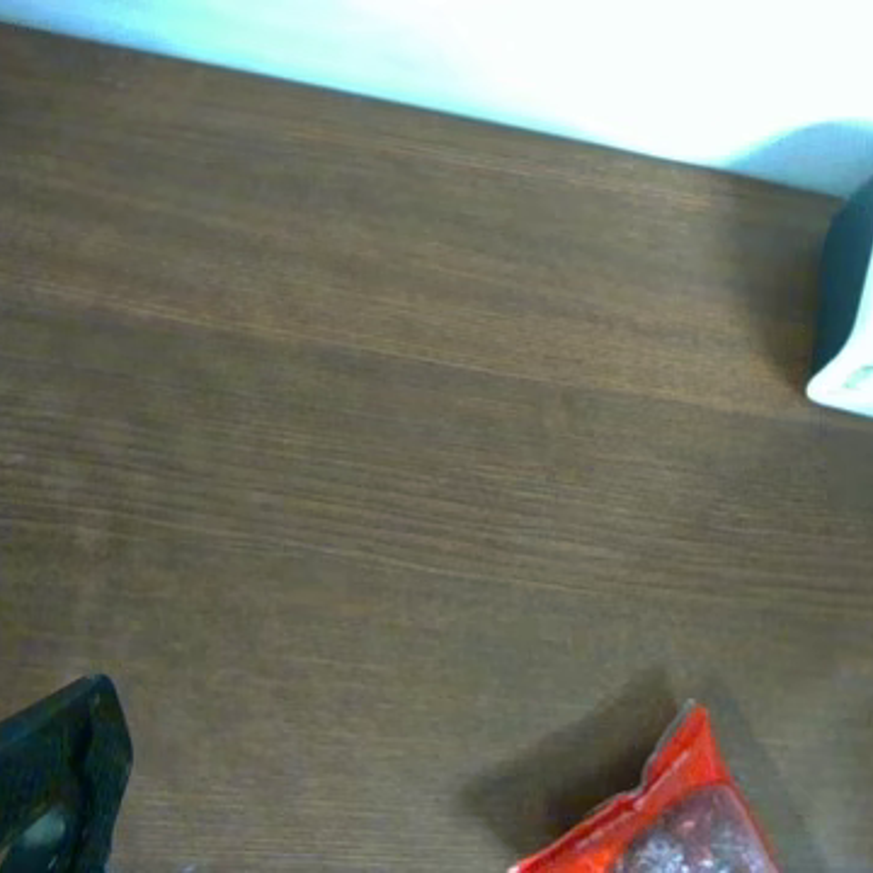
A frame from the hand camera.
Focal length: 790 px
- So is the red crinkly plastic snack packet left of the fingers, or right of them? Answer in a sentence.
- It's right for the red crinkly plastic snack packet.
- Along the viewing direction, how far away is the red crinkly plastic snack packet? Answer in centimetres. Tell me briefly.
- Depth: 33.1cm.
